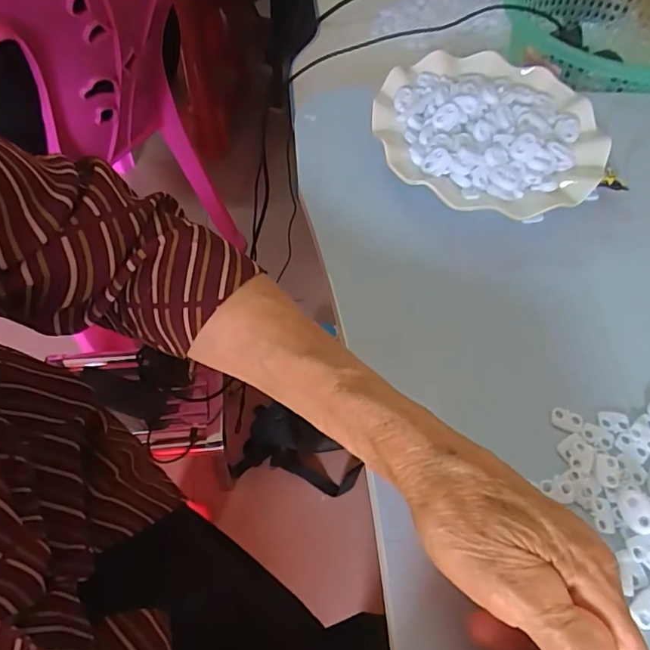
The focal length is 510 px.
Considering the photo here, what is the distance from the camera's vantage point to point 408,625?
239mm

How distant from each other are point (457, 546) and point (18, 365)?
0.352 m

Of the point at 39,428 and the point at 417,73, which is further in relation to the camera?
the point at 417,73

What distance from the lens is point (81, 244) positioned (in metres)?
0.253

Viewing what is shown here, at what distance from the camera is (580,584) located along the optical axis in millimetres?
184

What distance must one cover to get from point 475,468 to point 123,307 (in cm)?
20.5

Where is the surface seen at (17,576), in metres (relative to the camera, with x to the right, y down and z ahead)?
(-0.165, 0.135, 0.275)

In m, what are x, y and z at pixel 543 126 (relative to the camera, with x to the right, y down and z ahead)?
(0.171, -0.155, 0.395)

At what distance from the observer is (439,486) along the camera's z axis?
0.664 feet

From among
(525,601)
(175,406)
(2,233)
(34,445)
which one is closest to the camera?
(525,601)

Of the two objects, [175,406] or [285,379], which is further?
[175,406]

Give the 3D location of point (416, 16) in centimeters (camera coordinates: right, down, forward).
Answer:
(11.6, -39.2, 64.4)

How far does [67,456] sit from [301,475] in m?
0.661

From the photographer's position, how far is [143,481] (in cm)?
40.6

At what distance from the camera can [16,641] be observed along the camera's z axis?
25.1 centimetres

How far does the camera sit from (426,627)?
0.776 feet

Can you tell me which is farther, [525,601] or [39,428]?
[39,428]

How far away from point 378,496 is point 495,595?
8.2 cm

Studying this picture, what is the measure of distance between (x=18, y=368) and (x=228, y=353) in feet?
0.700

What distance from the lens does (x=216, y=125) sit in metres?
1.538

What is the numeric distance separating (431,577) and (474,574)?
0.064m

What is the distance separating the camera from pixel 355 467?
96.8 centimetres

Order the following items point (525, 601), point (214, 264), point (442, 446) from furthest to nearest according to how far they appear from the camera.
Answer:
1. point (214, 264)
2. point (442, 446)
3. point (525, 601)
